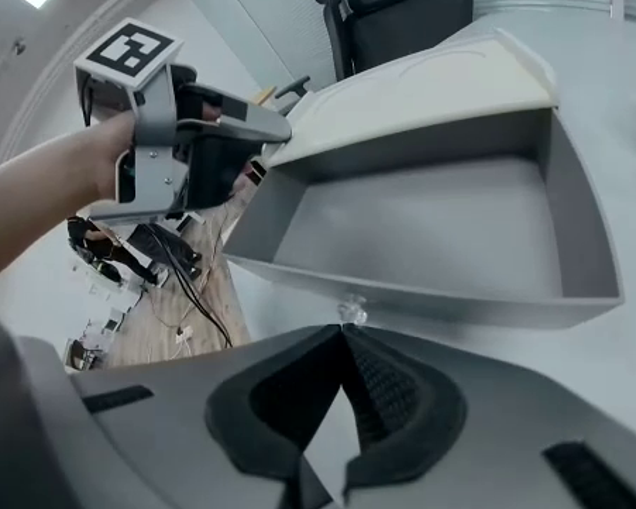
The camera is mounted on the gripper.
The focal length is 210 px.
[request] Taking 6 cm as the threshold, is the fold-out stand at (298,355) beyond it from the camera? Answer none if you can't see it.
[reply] none
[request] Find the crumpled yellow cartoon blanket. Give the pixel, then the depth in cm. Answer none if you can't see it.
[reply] none
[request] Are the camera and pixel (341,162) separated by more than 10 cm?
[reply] yes
